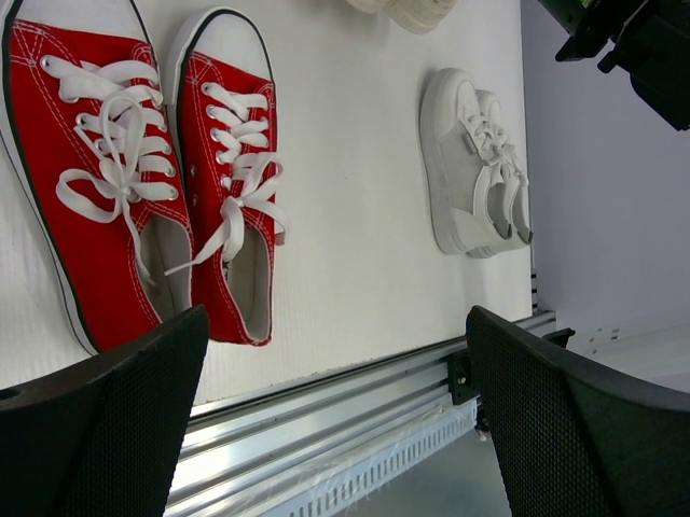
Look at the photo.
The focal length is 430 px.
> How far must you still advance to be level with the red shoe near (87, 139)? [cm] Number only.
9.9
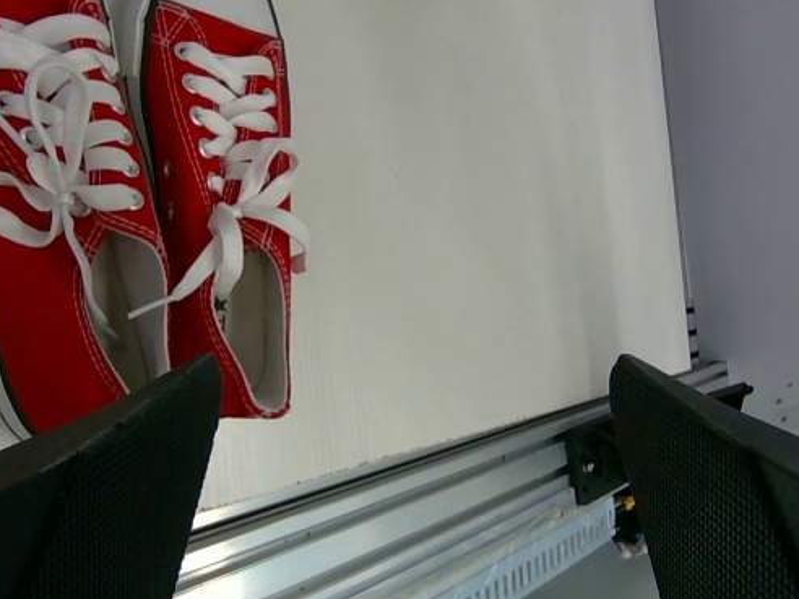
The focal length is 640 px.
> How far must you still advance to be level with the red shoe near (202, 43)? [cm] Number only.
20.4
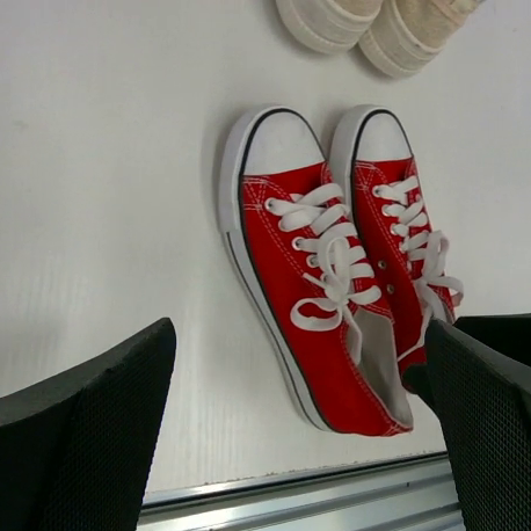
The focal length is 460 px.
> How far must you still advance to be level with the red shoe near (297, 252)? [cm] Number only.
13.1
